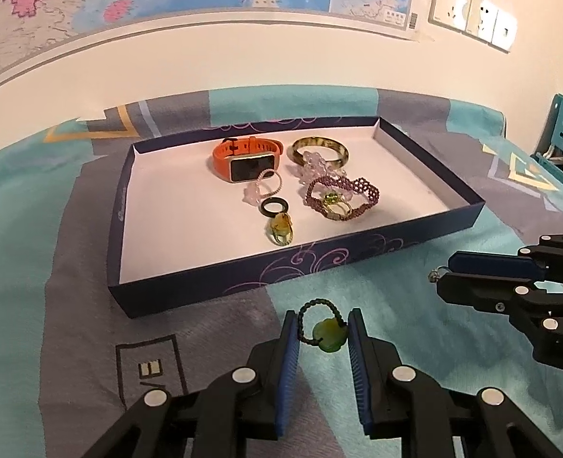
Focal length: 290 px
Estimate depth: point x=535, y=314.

8.8 centimeters.

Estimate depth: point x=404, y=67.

40.1 centimeters.

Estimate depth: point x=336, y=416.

12.5 centimeters.

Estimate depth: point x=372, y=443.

11.2 centimeters.

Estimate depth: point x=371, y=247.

19.5 centimeters.

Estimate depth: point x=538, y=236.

23.2 centimeters.

